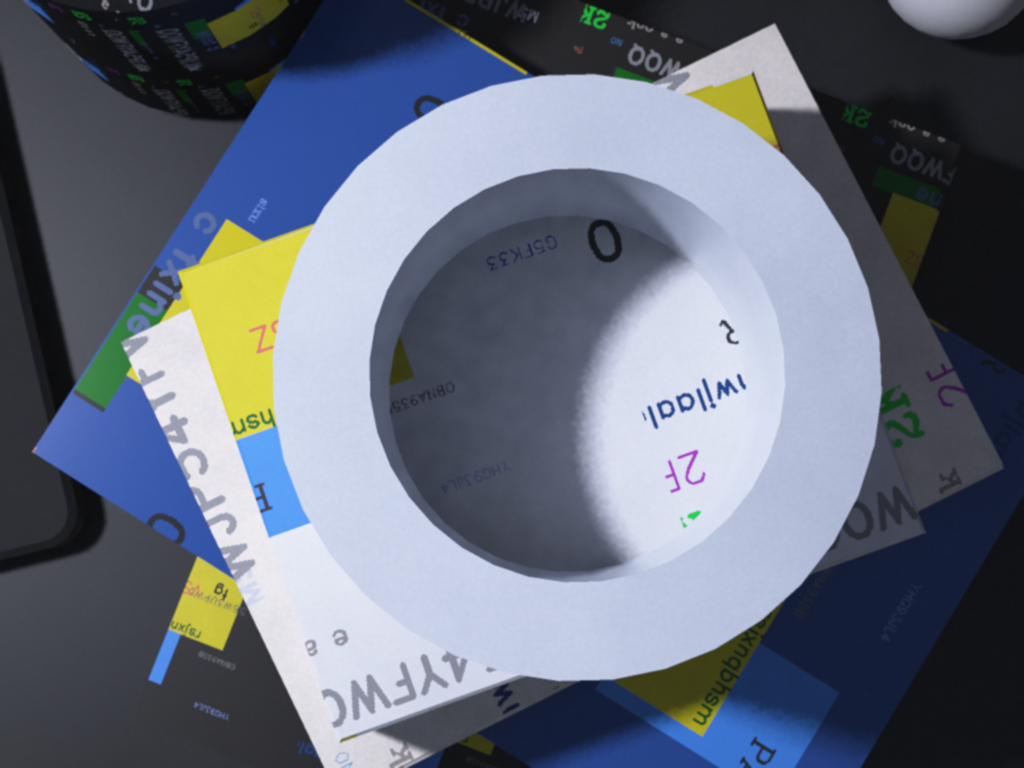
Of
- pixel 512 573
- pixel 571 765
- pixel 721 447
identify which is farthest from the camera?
pixel 571 765

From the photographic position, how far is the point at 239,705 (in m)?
0.398

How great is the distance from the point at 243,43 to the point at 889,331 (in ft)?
0.550

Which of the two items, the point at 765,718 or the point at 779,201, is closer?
the point at 779,201

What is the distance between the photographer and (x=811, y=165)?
0.377 meters

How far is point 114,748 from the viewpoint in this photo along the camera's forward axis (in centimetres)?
42.7

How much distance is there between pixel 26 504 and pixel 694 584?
8.15 inches

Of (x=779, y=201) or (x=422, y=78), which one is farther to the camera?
(x=422, y=78)

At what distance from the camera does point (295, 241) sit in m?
0.343

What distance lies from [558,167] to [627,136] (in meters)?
0.014

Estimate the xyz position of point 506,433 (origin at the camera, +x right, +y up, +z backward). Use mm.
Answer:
(-1, -10, -339)

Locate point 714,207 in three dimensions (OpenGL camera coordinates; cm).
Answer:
(3.7, 3.2, -29.5)

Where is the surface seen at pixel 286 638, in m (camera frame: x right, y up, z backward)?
(-0.052, -0.059, -0.369)

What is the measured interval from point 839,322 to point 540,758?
5.63 inches

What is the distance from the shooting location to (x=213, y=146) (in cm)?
44.0

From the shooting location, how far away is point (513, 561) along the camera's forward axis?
33.7 cm

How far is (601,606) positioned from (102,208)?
0.708 feet

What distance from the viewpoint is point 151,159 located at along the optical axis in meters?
0.439

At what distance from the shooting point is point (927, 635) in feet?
1.255

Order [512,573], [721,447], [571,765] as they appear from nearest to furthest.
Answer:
[512,573] < [721,447] < [571,765]

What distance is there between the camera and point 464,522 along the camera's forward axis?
1.109 feet

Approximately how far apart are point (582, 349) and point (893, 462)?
7.0cm

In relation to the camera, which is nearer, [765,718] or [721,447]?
[721,447]
